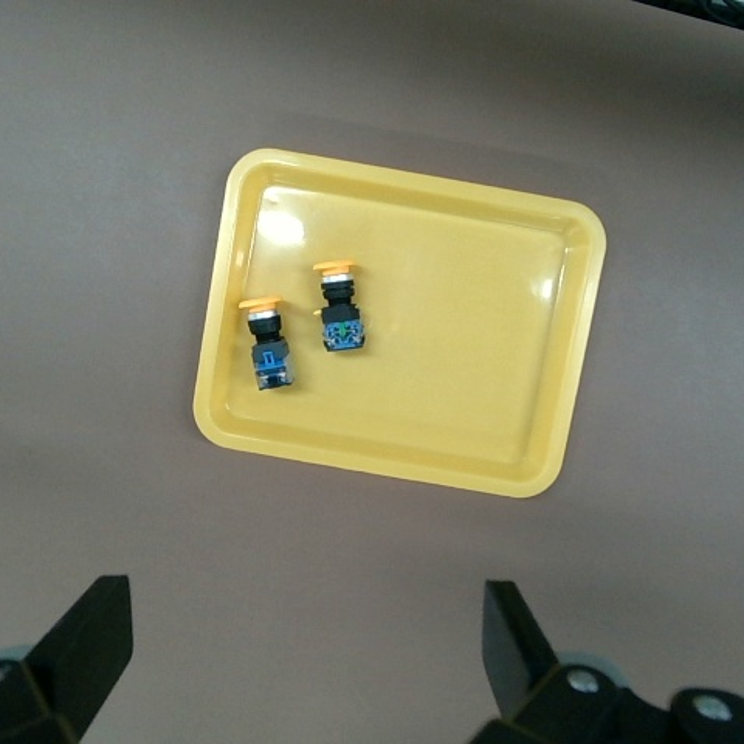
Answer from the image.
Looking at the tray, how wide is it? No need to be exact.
34 cm.
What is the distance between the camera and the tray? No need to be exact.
56 cm.
